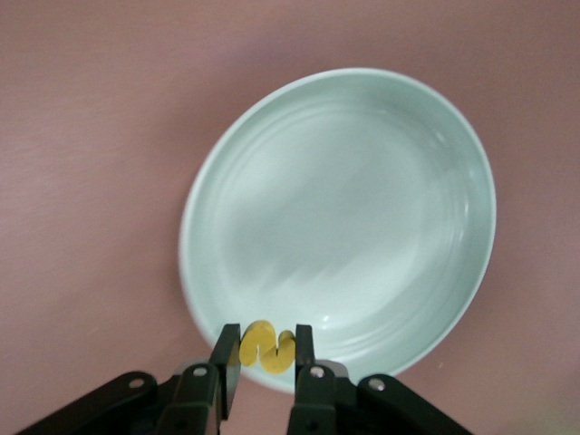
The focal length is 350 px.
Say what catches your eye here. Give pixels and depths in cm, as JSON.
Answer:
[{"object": "green plate", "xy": [363, 208], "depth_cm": 22.8}]

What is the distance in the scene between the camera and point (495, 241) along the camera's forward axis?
0.27 metres

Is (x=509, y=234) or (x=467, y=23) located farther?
(x=509, y=234)

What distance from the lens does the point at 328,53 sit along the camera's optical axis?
20.4 centimetres

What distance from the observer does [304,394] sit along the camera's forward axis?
0.11 meters

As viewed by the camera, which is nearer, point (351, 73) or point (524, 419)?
point (351, 73)

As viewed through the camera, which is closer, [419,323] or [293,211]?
[293,211]

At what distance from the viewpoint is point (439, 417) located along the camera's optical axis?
95 mm

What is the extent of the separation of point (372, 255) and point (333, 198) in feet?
0.16

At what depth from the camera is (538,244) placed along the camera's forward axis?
28.1 centimetres

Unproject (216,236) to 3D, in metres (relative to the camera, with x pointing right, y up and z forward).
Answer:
(-0.044, -0.010, 0.201)

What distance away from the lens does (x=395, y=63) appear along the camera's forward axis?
21.6cm

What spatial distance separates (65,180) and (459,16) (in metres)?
0.25

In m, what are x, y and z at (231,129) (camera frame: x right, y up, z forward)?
(-0.030, 0.044, 0.172)

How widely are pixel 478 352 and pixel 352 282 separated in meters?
0.15

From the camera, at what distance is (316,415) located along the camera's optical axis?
9.0cm

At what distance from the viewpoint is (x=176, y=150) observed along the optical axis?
194 millimetres

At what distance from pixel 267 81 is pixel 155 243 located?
0.372 ft
